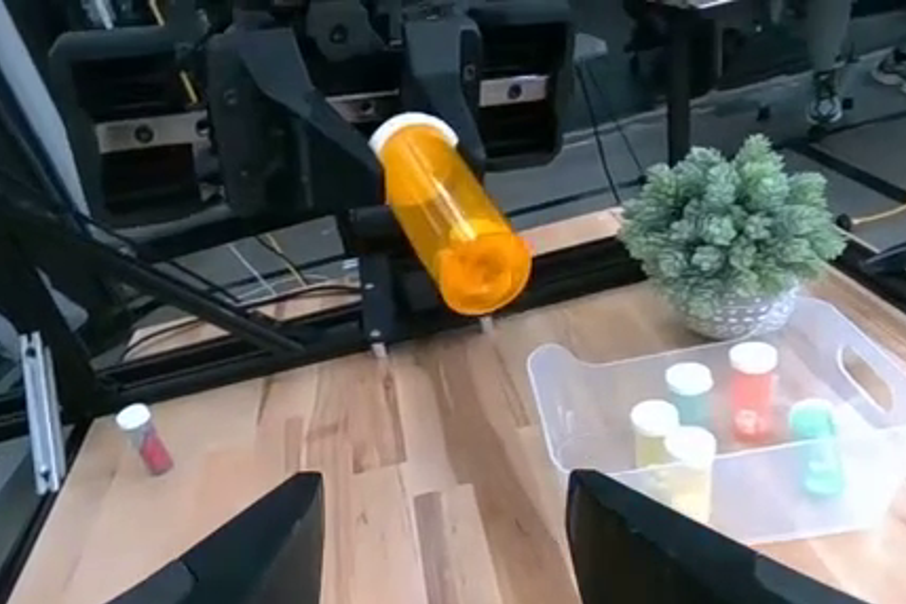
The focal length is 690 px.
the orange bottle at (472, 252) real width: 0.9 inches.
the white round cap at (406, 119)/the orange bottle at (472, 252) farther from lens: The white round cap.
